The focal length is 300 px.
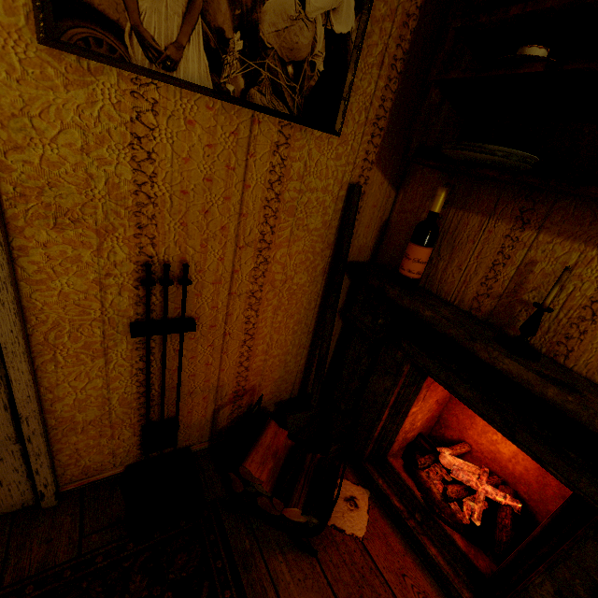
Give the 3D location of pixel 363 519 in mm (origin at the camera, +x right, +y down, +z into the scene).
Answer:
(358, 1212, 1646)

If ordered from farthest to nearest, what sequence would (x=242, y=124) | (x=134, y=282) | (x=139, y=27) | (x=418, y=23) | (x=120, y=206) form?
(x=418, y=23)
(x=134, y=282)
(x=242, y=124)
(x=120, y=206)
(x=139, y=27)

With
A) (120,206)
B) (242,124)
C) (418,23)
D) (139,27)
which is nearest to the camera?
(139,27)

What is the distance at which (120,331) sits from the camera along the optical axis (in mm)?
1213

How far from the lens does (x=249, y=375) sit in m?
1.71

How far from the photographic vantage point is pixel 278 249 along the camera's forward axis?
1.41 meters

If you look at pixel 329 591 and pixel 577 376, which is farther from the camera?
pixel 329 591

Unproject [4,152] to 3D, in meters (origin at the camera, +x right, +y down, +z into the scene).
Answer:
(-0.81, -0.40, 0.82)

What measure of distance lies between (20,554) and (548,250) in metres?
2.39

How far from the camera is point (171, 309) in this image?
1.28 meters

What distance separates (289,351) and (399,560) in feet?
3.88

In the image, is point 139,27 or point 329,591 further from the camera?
point 329,591

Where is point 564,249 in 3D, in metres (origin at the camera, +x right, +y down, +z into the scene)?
(0.93, -0.18, 1.05)

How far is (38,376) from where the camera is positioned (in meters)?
1.14

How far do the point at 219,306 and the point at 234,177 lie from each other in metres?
0.57

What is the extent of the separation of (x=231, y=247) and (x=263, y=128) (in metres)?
0.47

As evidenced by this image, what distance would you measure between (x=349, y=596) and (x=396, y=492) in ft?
1.82

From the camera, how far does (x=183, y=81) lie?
923 millimetres

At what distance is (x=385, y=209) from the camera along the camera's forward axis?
1635 millimetres

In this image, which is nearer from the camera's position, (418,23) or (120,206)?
(120,206)

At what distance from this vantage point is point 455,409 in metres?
1.94

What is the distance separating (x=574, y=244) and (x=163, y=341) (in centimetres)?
158

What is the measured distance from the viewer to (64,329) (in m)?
1.11
